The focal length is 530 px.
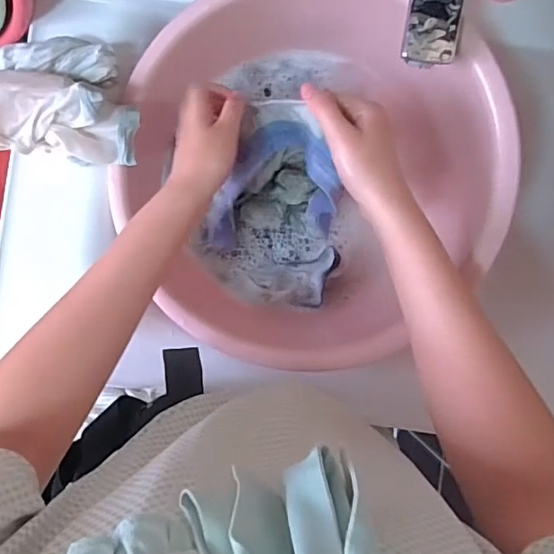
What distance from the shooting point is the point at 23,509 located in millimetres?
269

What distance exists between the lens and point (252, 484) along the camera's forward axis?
26.0 cm

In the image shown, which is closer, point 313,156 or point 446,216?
point 313,156

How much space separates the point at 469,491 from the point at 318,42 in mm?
440

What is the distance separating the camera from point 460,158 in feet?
1.647

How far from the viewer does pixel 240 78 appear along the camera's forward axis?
0.544 meters

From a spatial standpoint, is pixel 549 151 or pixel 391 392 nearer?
pixel 391 392

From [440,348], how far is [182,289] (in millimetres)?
248

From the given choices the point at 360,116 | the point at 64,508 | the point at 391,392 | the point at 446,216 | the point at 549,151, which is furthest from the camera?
the point at 549,151

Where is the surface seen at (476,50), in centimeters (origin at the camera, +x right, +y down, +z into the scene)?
(15.3, -17.8, 41.7)

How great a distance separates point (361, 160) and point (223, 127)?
10.9 cm

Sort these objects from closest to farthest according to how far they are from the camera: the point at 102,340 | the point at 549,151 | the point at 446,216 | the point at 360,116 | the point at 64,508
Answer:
the point at 64,508, the point at 102,340, the point at 360,116, the point at 446,216, the point at 549,151

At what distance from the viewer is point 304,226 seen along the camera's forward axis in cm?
56.2

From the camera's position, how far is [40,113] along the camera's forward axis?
0.424 metres

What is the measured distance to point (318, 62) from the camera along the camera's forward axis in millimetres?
563

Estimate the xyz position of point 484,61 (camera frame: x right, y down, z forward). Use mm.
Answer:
(158, -168, 415)

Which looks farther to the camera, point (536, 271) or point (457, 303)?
point (536, 271)

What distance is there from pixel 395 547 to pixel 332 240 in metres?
0.352

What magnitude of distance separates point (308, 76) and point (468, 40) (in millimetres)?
186

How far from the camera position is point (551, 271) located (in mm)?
634

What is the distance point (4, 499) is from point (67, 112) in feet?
1.013

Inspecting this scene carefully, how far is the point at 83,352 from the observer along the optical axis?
1.124 feet

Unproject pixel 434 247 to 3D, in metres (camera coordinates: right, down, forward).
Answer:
(0.108, -0.022, 0.383)
